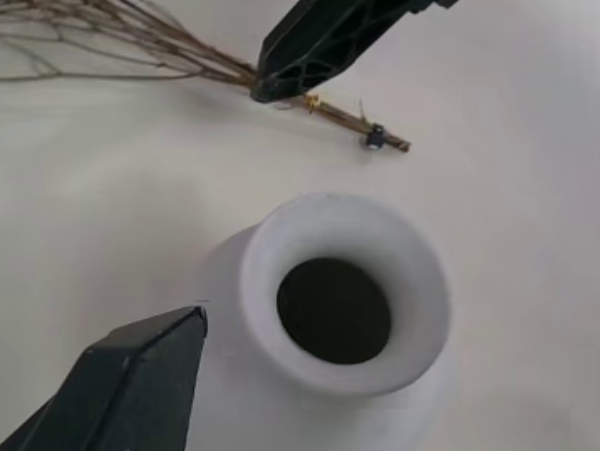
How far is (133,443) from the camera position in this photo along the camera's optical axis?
0.241 ft

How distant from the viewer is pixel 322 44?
23.2 cm

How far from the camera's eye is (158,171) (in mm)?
301

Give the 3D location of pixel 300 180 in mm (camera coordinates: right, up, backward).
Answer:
(1, 21, -312)

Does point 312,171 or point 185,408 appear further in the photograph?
point 312,171

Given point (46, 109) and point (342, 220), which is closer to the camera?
point (342, 220)

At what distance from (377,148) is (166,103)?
10.1 centimetres

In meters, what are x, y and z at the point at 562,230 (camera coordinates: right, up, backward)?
(0.132, -0.002, -0.325)

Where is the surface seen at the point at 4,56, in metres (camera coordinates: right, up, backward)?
(-0.131, 0.075, -0.311)

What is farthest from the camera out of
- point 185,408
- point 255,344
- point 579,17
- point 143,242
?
point 579,17

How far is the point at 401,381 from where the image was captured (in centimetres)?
14.0

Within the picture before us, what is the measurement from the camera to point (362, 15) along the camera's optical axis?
0.732 ft

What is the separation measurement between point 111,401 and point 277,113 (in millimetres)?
266

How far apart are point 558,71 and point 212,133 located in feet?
0.669

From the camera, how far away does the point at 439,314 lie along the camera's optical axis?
14.8cm

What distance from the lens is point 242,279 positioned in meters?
0.146

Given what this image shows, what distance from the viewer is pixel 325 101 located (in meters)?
0.334

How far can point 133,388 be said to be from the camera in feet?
0.243

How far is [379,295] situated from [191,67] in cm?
20.2

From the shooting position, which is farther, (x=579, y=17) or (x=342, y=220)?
(x=579, y=17)

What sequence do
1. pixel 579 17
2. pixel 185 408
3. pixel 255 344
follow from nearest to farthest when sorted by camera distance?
pixel 185 408 → pixel 255 344 → pixel 579 17

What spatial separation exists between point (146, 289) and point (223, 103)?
0.100m

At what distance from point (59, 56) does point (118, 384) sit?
0.275 m
